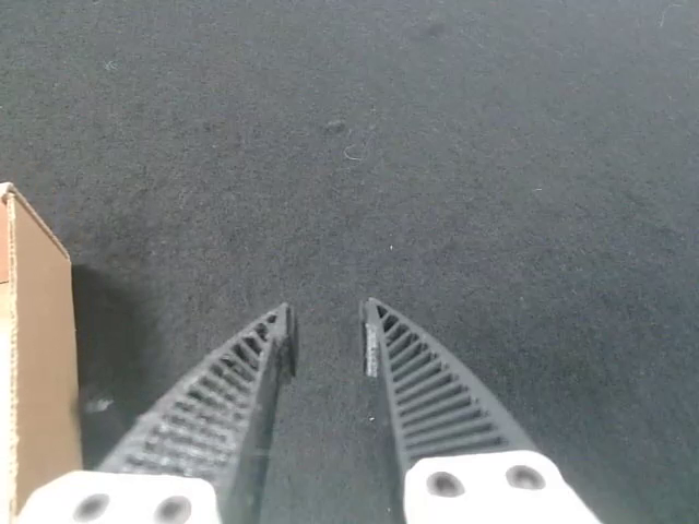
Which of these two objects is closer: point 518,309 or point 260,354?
point 260,354

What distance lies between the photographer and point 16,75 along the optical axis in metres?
0.291

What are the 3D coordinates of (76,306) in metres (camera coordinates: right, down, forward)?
(-0.112, 0.021, 0.210)

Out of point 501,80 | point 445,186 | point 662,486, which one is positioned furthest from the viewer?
point 501,80

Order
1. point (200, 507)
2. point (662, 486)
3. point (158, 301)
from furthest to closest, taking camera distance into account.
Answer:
point (158, 301) > point (662, 486) > point (200, 507)

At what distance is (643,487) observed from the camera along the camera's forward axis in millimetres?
177

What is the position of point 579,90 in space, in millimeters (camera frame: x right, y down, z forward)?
(141, -99, 295)

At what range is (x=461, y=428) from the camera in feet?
0.295

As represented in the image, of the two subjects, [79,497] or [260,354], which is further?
[260,354]

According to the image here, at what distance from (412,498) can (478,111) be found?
24.9 cm

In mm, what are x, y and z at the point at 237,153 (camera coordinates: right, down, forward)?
(-55, -54, 261)

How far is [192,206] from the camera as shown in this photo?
241mm

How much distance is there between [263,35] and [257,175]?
12.0 centimetres

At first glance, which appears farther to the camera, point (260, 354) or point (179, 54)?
point (179, 54)

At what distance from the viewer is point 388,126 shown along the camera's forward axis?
0.904 feet

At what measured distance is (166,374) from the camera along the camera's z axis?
196mm

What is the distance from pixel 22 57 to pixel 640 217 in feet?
1.182

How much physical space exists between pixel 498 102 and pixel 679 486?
20.7 cm

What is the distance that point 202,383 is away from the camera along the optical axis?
10.2 cm

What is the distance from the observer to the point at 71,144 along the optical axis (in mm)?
262

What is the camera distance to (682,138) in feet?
0.896

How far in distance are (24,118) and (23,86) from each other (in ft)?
0.095
